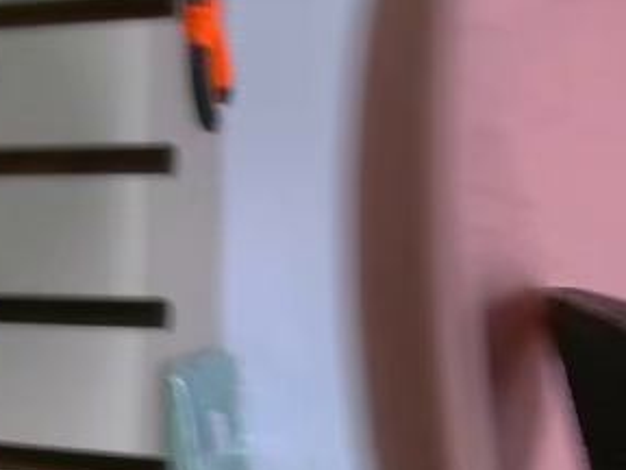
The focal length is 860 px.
[INFO] the spot at pixel (574, 373) depth estimate: 9.4 cm
[INFO] dist the spot at pixel (574, 373) to the spot at pixel (605, 466): 1.0 cm
[INFO] the spot at pixel (605, 466) z-depth: 8.8 cm
